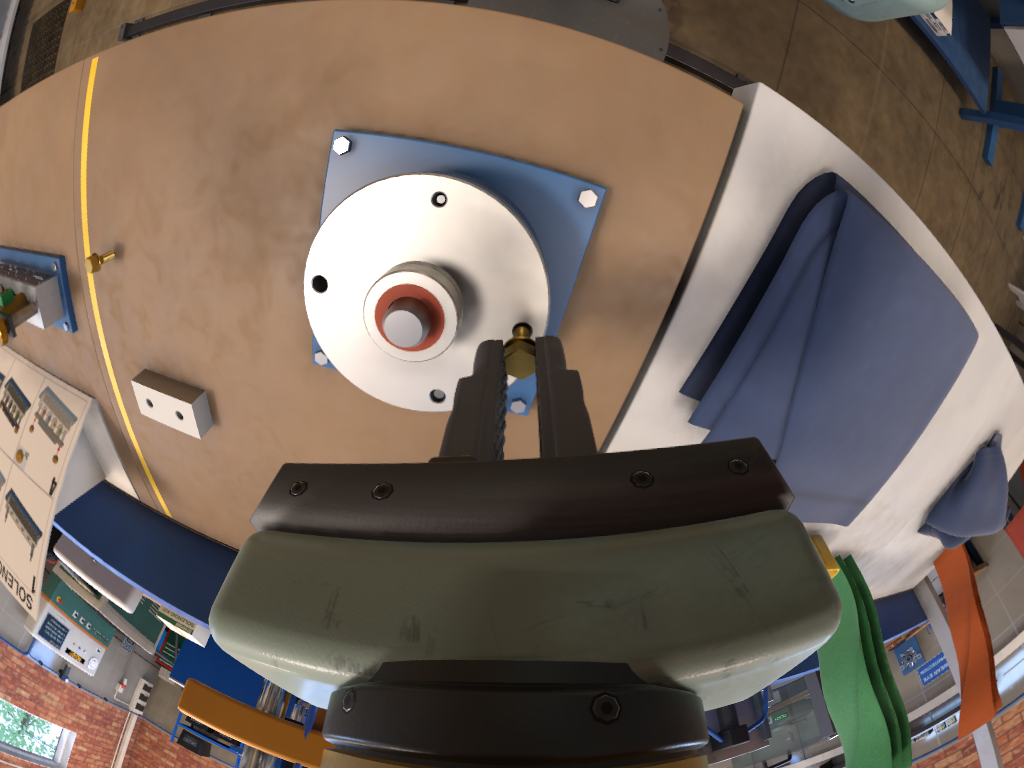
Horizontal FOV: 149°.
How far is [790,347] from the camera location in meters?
0.212

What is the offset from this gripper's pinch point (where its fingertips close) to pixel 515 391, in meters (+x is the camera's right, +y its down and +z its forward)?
(-0.001, 0.015, 0.086)

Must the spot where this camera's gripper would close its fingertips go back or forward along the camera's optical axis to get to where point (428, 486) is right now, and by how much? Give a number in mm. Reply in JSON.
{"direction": "back", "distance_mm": 90}

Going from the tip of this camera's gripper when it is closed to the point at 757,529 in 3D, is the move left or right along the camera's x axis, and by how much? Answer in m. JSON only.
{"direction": "right", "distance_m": 0.038}

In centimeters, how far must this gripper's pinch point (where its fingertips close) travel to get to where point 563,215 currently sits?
8.6

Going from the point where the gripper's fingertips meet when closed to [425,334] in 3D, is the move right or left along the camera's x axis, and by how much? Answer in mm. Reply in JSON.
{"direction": "left", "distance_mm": 40}

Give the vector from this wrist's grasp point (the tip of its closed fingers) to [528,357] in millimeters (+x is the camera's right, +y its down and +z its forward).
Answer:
(3, 0, -8)

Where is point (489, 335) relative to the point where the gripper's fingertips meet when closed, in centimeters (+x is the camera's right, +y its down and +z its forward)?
(-1.4, -1.3, 2.2)

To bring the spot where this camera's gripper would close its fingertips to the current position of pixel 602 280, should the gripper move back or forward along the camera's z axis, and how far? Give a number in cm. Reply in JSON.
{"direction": "forward", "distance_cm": 5.6}

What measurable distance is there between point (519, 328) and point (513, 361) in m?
0.028

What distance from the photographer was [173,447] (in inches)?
12.29

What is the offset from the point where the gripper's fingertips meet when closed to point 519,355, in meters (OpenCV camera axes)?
(-0.001, -0.001, -0.008)

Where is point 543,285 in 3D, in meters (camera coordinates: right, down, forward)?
(0.014, -0.044, 0.172)

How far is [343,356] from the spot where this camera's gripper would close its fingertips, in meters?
0.097

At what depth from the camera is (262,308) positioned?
9.09 inches

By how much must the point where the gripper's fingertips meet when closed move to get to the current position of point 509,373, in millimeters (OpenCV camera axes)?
(-5, 6, -3)

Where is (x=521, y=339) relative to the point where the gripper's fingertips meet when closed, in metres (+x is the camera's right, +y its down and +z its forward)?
(0.000, -0.008, -0.003)

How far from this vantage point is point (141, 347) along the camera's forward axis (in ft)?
0.812
